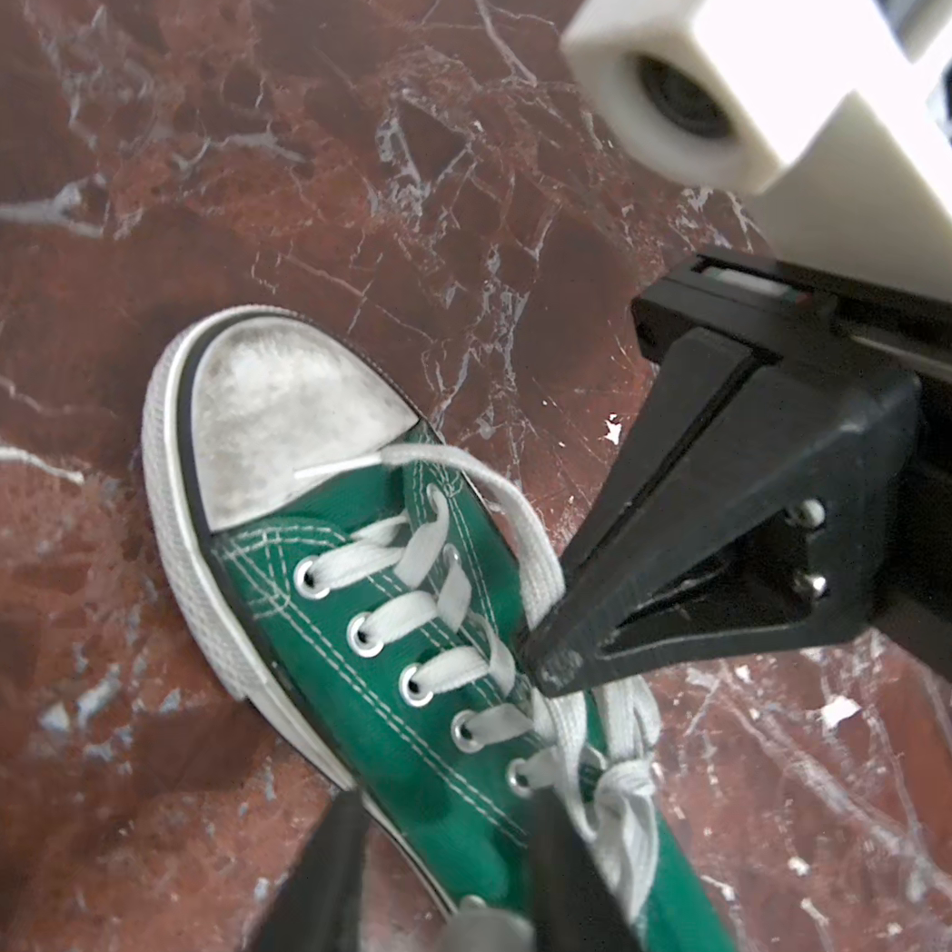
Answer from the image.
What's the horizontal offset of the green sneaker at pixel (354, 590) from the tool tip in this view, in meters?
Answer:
0.021 m left
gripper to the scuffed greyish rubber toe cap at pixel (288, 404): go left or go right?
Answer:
left
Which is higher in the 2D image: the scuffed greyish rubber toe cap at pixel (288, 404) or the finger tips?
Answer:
the scuffed greyish rubber toe cap at pixel (288, 404)
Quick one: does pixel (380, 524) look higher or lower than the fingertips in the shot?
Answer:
higher
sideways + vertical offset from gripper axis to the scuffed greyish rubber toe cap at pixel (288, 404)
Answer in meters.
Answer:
0.039 m left, then 0.031 m up
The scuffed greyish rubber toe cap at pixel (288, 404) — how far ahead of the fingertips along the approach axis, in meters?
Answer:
around 0.091 m
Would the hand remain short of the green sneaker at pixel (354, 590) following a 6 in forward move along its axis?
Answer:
no
